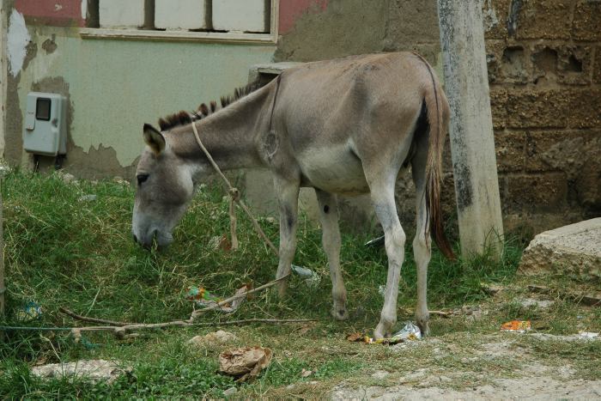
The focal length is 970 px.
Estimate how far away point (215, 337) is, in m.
5.49
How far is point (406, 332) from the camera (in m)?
5.87
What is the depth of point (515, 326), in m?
6.03
